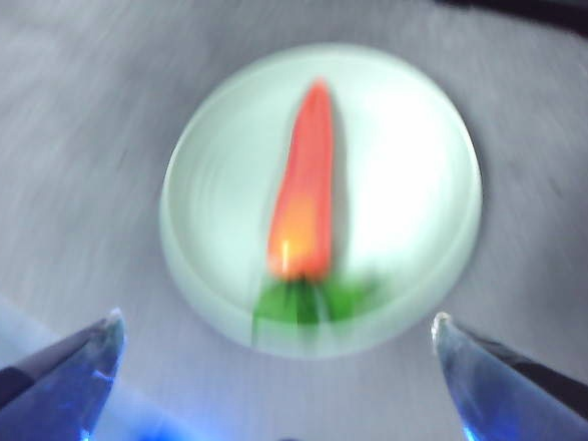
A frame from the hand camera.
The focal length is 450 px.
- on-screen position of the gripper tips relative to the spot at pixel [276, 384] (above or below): Above.
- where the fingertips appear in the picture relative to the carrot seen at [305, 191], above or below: Below.
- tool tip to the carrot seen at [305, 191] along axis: 15.0 cm.
